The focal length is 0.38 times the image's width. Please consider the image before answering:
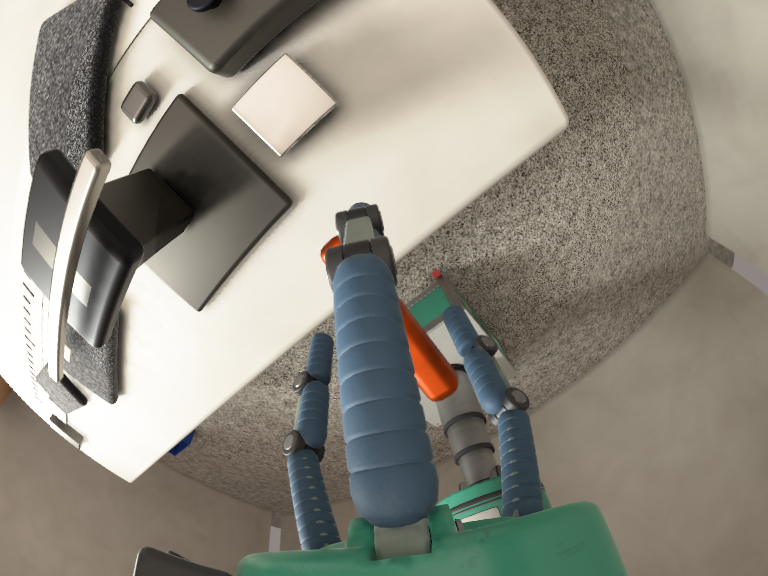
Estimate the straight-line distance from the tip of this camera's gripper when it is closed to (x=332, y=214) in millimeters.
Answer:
219

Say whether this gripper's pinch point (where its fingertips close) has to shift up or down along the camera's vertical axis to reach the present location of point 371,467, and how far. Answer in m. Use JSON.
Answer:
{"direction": "down", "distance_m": 0.020}

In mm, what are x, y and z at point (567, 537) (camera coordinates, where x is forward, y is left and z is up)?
(29, -30, -41)

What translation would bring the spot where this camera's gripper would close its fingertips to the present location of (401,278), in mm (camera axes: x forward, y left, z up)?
(1087, -77, 50)

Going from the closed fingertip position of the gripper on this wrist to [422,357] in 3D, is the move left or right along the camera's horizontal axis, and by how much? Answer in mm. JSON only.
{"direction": "right", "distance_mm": 25}

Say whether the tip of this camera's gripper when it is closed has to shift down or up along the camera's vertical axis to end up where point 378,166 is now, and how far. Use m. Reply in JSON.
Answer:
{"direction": "up", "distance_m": 0.156}

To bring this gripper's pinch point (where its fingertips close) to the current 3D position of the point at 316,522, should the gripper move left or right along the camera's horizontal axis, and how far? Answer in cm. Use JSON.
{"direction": "left", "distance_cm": 2.4}

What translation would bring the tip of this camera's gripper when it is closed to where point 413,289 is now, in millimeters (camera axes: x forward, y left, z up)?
(1121, -133, 3)

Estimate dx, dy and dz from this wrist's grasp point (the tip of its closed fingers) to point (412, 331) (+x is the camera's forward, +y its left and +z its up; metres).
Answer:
(0.002, -0.019, -0.017)

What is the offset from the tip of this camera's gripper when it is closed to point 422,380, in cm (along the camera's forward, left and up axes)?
(0.2, -2.6, -4.9)

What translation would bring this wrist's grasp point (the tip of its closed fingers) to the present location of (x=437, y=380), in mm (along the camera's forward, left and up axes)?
(0, -35, -48)

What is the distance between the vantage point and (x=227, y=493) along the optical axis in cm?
244.5

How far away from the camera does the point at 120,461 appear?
2.368ft

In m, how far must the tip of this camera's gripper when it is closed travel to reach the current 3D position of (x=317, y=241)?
0.227

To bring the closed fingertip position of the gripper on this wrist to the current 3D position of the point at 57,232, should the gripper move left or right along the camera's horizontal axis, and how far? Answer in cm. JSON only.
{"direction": "left", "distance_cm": 25.3}

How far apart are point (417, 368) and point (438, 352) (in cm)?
1.8

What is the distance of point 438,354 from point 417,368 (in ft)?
0.053

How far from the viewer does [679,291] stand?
1.505 meters

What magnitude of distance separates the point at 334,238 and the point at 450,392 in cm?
12.3

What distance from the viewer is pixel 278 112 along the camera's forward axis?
0.269m
